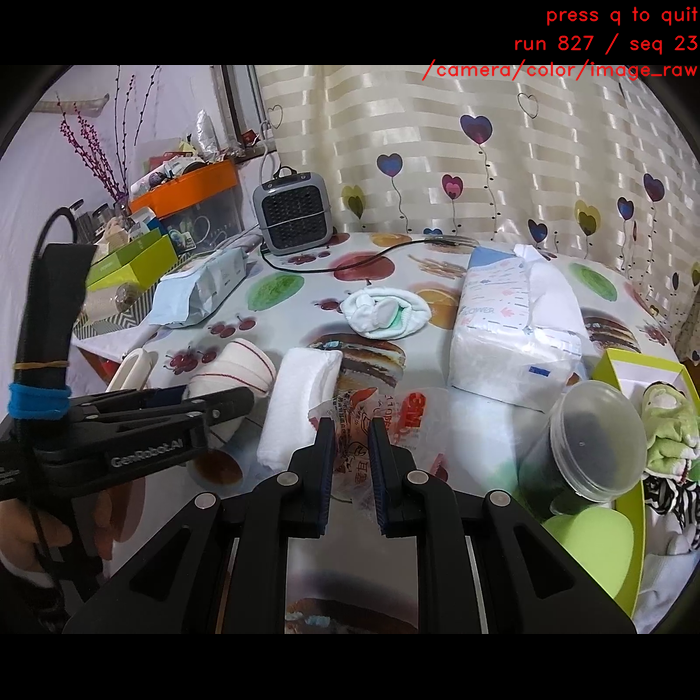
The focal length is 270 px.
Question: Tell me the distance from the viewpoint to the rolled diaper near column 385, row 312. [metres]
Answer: approximately 0.212 metres

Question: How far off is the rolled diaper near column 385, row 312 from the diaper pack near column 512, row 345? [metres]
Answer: approximately 0.104 metres

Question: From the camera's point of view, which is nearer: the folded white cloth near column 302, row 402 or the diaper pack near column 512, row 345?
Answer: the diaper pack

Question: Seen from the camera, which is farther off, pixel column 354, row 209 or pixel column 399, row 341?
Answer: pixel column 354, row 209

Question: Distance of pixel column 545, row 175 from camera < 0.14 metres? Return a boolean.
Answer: false

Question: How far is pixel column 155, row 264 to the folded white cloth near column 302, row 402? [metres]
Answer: approximately 0.498 metres

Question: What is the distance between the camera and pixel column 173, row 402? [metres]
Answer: approximately 0.161 metres

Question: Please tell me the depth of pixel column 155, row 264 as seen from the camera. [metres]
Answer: approximately 0.427 metres

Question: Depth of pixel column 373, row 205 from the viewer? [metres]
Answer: approximately 0.459 metres

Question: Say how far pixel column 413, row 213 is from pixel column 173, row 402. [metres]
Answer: approximately 0.484 metres

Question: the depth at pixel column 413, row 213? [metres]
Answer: approximately 0.445 metres

